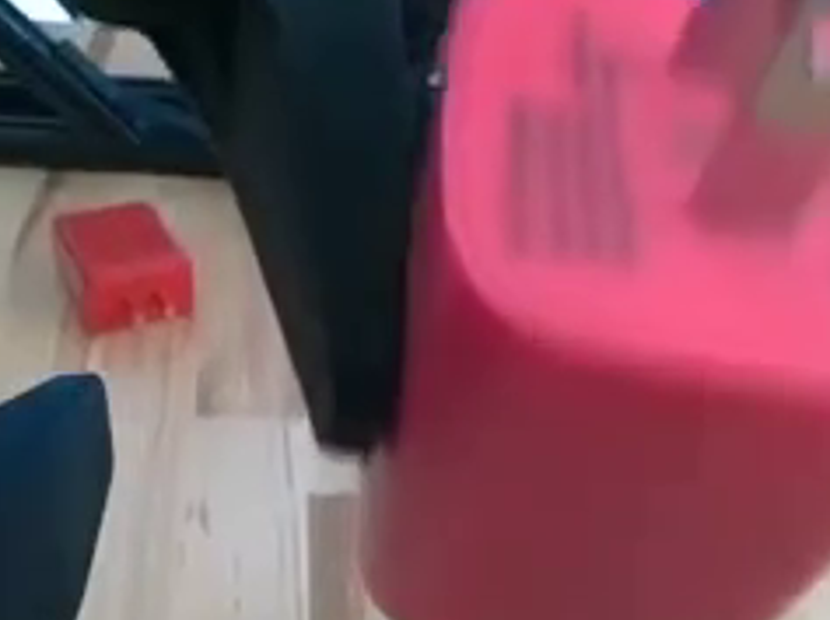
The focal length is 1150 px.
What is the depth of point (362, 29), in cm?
8.7
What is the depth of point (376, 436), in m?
0.08
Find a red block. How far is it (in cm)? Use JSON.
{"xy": [127, 271], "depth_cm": 47.2}
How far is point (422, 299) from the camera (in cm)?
6.9
